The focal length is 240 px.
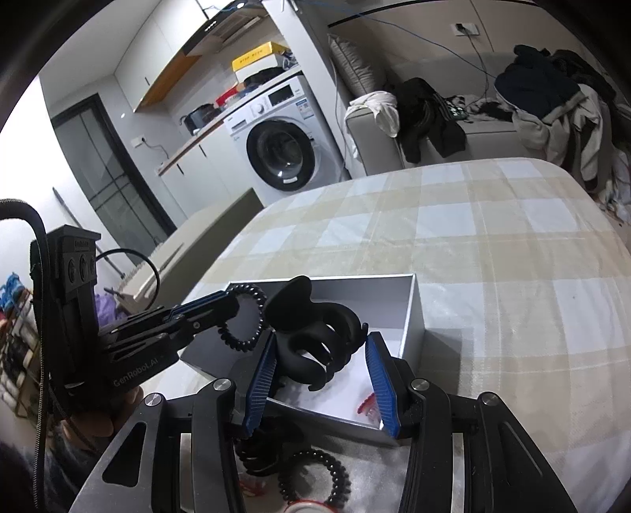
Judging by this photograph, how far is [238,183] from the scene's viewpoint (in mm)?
1695

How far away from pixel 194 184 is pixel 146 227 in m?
0.667

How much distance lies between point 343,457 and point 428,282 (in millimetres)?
171

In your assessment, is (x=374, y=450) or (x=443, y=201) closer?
(x=374, y=450)

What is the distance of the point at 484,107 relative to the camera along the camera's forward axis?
0.764 m

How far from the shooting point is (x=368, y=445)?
135mm

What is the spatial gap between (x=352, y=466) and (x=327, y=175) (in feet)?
4.579

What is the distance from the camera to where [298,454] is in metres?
0.142

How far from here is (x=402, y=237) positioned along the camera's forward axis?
28.6 centimetres

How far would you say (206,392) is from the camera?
0.066 meters

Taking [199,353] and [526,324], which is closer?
[526,324]

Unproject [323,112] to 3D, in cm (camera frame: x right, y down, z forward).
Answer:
(0.5, -86.7, 110.2)

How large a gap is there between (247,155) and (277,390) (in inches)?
59.51

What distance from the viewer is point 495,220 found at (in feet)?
0.772

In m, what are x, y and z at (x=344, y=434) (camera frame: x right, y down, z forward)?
(0.015, 0.115, 0.147)

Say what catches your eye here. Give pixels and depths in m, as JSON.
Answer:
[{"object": "box", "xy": [409, 308], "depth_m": 0.132}]

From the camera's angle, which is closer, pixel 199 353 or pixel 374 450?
pixel 374 450

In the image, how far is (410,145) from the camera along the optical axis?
2.818ft
